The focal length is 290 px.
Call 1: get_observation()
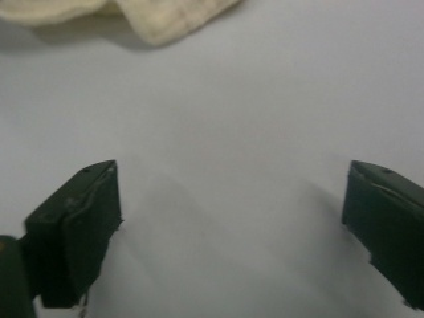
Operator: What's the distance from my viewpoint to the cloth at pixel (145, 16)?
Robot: About 6.4 inches
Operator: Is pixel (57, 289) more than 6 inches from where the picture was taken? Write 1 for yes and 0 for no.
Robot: 0
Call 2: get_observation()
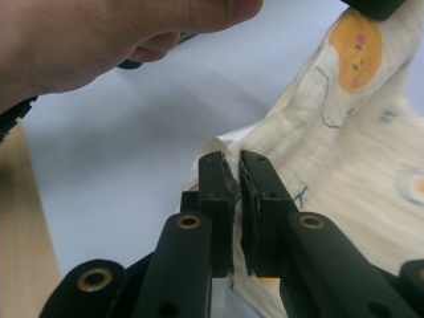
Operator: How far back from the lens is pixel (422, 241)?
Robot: About 5.2 inches
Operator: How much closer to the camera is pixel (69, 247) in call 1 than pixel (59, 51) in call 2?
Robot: 2.7 inches
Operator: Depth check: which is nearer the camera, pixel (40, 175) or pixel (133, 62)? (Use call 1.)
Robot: Pixel (40, 175)
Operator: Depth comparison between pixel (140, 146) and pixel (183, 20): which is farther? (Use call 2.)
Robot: Pixel (140, 146)
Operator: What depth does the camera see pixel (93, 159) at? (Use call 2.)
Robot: About 8.5 inches
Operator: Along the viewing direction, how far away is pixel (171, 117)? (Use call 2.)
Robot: About 8.8 inches
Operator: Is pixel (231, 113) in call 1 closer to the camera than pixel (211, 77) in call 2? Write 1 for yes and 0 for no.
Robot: 1
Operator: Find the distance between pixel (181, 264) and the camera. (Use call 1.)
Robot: About 4.5 inches
